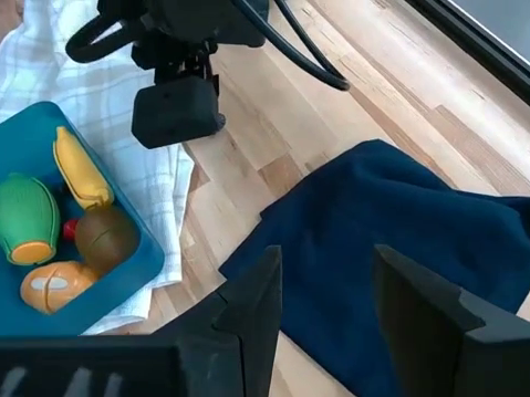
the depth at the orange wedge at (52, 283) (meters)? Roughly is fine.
The camera is 0.28 meters from the orange wedge at (52, 283).
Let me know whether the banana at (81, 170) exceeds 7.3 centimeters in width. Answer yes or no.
no
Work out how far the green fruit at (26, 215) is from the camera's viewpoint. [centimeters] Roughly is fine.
It's roughly 30 centimeters from the lens.
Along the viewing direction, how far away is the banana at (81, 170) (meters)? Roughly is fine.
0.32 meters from the camera.
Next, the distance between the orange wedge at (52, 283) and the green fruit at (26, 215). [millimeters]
Just about 67 millimeters.
